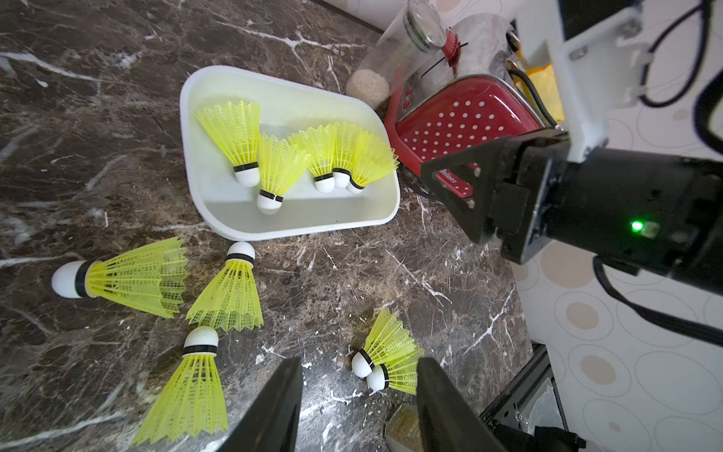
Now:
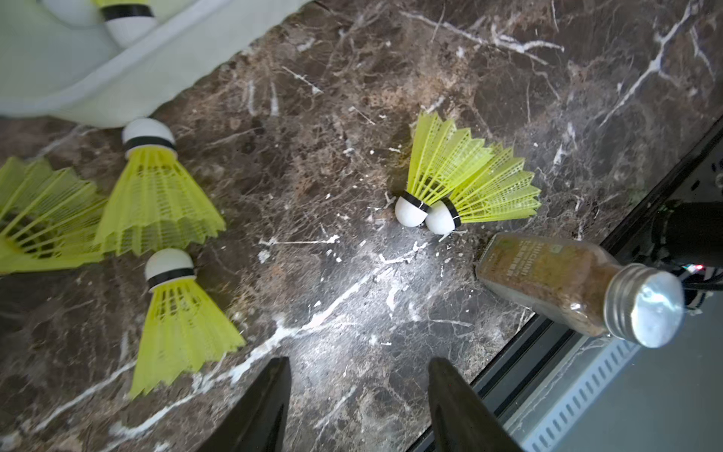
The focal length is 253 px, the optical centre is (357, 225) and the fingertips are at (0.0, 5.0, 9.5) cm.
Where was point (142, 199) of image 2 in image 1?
[229, 293]
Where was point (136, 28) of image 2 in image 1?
[271, 205]
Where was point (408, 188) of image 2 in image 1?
[365, 348]
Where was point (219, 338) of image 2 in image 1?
[220, 415]
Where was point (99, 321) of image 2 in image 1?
[109, 364]
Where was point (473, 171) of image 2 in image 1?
[403, 354]
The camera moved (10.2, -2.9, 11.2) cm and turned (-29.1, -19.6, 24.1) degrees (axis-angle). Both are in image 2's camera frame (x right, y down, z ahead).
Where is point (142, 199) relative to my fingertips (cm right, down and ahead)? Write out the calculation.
In image 1: (229, 293)
Lens distortion: small
With the camera's turn undone = (229, 293) rotated by (29.1, 19.6, -24.1) degrees = (335, 188)
Shift in x = 335 - 142 = 193 px
Pixels from centre = 335 - 357 = -22 px
Depth = (focal length · move right - pixels from centre · move ahead) / shift = (253 · 10.2 - (-22) · 11.2) / 193 = (2580.6 - (-246.4)) / 193 = 2827 / 193 = 14.6 cm
Right of the camera ≈ -12.5 cm
Down from the camera ≈ -1.4 cm
From the fingertips = (right, down, depth) - fingertips = (-12.5, -1.4, 14.6) - (0.0, 5.0, 9.5) = (-12.5, -6.4, 5.1) cm
Would closing now pinch that exact spot? no
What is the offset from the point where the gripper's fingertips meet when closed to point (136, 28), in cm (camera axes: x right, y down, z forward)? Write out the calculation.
In image 1: (271, 205)
Lens distortion: small
With the camera's turn undone = (271, 205) rotated by (29.1, 19.6, -24.1) degrees = (324, 91)
Shift in x = 324 - 136 = 188 px
Pixels from centre = 324 - 357 = -33 px
Depth = (focal length · move right - pixels from centre · move ahead) / shift = (253 · 10.2 - (-33) · 11.2) / 188 = (2580.6 - (-369.6)) / 188 = 2950.2 / 188 = 15.7 cm
Right of the camera ≈ -13.8 cm
Down from the camera ≈ -11.6 cm
From the fingertips = (right, down, depth) - fingertips = (-13.8, -11.6, 15.7) - (0.0, 5.0, 9.5) = (-13.8, -16.6, 6.2) cm
Would closing now pinch that exact spot? no
